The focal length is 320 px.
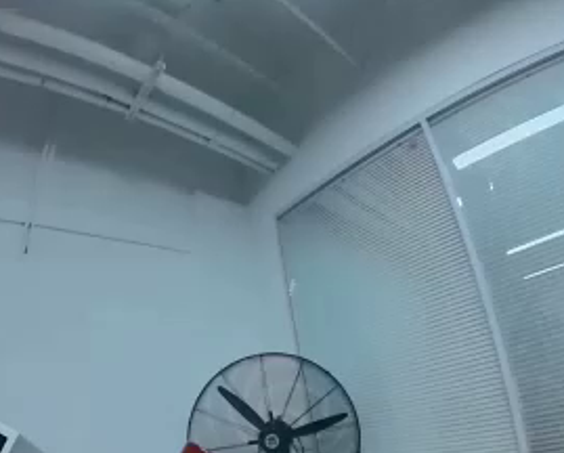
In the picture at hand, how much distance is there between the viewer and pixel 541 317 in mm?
860

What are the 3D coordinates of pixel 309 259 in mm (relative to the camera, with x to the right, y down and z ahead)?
(152, 181, 1826)

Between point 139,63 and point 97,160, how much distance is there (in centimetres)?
69.5

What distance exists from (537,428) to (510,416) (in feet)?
0.38

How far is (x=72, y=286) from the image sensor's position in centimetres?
145.3

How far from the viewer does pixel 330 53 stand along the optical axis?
223.5 centimetres

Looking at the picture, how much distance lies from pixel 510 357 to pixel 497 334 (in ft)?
0.34

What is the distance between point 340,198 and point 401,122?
51.0 centimetres

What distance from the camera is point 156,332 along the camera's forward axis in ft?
5.04

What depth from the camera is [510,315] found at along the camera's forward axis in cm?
94.9

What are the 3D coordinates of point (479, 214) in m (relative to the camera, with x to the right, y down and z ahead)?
(0.794, -0.088, 1.171)

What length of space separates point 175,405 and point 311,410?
2.172 feet

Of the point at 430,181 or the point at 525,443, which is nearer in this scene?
the point at 525,443

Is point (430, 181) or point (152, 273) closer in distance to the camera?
point (430, 181)

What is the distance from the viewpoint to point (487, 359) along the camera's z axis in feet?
3.13

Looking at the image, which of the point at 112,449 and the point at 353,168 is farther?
the point at 353,168

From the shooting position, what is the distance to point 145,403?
1.30 metres

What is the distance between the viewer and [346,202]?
5.683ft

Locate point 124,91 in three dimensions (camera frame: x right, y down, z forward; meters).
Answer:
(-0.791, -0.698, 1.624)

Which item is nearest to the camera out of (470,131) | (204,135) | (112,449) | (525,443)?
(525,443)

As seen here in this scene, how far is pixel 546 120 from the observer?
1.06 meters

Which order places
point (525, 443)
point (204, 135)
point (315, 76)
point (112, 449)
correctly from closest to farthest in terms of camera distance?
point (525, 443), point (112, 449), point (204, 135), point (315, 76)

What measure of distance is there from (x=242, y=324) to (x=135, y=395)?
27.43 inches
